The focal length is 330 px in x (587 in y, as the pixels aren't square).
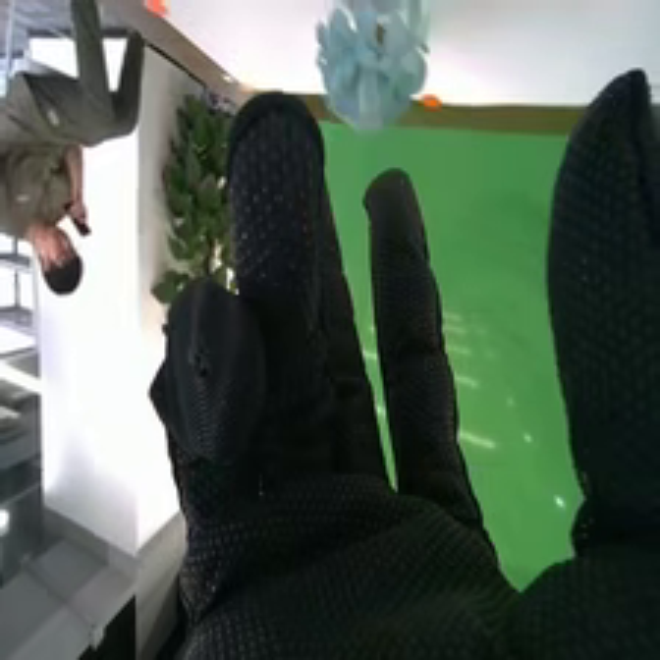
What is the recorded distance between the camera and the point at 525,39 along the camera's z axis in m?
0.147

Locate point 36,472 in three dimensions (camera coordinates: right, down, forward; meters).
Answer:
(-2.731, 0.754, 3.041)

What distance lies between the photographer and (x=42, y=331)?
109.29 inches

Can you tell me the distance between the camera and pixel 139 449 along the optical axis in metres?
2.655

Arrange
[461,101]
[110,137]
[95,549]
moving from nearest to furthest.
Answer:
[461,101] < [110,137] < [95,549]

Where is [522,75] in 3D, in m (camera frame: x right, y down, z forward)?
(0.099, -0.074, 0.171)

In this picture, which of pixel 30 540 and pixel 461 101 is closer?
pixel 461 101

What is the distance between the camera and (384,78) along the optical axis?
0.125 m

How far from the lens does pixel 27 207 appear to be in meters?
1.967

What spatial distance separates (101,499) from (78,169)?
152.5 cm

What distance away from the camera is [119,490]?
2700 mm

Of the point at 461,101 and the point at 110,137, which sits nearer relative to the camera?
the point at 461,101

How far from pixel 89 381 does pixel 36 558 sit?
92.7 cm

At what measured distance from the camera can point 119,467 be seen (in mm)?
2688

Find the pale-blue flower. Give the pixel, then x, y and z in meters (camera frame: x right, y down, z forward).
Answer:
(372, 63), at (0.015, -0.055, 0.123)

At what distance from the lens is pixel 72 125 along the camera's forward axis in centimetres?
188.3

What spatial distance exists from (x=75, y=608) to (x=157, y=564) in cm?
57.5

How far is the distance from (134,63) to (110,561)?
2.212 meters
